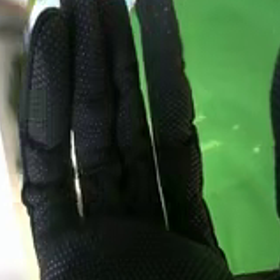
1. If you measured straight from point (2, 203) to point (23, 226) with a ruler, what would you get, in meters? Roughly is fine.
Approximately 0.35 m.
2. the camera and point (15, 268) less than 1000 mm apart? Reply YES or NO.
NO.
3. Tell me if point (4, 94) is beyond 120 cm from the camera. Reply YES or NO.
YES.
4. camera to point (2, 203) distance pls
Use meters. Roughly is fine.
Approximately 2.79 m.
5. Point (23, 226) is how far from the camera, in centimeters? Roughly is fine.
Approximately 282 cm.
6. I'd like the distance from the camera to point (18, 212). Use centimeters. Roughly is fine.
Approximately 280 cm.
